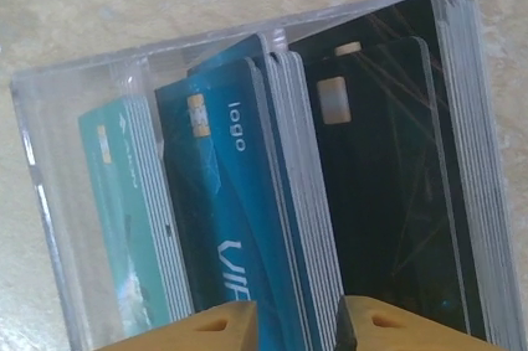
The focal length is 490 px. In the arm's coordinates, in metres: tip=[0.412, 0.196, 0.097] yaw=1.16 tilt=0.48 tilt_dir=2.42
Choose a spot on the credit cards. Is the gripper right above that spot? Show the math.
Credit cards: at (388, 173)
Spot straight below the gripper: (290, 295)
Offset right in the picture ≈ 0.022 m
Offset up in the picture ≈ 0.027 m
Picture right, in the arm's axes = (cos(yaw), sin(yaw)) = (cos(1.16), sin(1.16)) = (0.399, 0.917)
Picture up, in the arm's axes = (-sin(yaw), cos(yaw)) = (-0.917, 0.399)
Move = offset right · picture right + offset up · picture up = 0.022 · (0.399, 0.917) + 0.027 · (-0.917, 0.399) = (-0.016, 0.031) m
Goal = tip + move = (0.412, 0.196) + (-0.016, 0.031) = (0.396, 0.227) m
Distance to move = √((-0.016)² + 0.031²) = 0.035 m
Lined up (within 0.02 m)? 0.035 ≥ 0.02, so no
